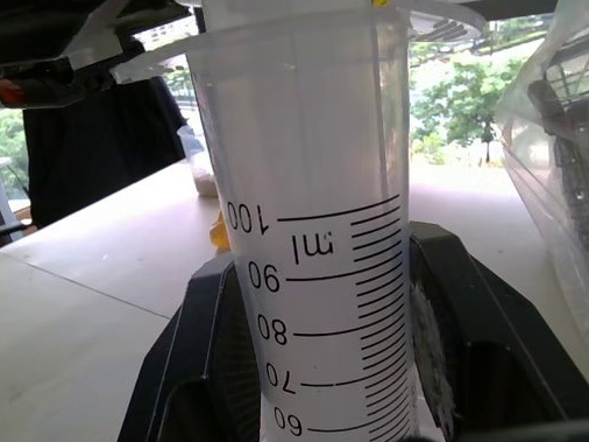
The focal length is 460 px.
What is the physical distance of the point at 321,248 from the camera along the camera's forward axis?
0.250 feet

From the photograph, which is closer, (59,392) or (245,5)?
(245,5)

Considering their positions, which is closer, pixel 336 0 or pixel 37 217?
pixel 336 0

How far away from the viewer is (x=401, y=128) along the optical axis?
77 mm

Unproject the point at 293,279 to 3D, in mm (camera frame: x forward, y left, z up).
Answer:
(78, 0, -10)

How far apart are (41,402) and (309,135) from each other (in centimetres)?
30.3

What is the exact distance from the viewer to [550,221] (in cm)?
30.5

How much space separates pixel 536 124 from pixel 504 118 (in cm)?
3.1

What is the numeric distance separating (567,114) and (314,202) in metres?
0.27

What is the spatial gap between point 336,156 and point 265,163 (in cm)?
1.1

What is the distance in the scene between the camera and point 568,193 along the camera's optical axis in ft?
0.95

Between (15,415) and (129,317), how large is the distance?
0.382 ft

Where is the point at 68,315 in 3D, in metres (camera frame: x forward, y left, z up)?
(0.388, 0.197, -0.082)

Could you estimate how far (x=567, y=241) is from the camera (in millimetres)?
303

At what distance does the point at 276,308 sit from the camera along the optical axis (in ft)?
0.27

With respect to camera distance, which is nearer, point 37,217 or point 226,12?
point 226,12

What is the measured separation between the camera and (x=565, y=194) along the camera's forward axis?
291mm

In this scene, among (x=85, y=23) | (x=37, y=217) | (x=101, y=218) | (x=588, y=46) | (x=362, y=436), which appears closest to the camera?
(x=85, y=23)

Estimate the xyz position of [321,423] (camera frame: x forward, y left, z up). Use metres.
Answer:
(0.088, -0.005, -0.039)

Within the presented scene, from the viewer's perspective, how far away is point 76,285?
44.0 centimetres

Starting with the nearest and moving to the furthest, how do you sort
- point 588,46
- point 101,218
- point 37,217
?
1. point 588,46
2. point 101,218
3. point 37,217

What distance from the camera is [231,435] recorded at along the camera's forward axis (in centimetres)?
6.5

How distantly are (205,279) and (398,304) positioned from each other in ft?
0.12
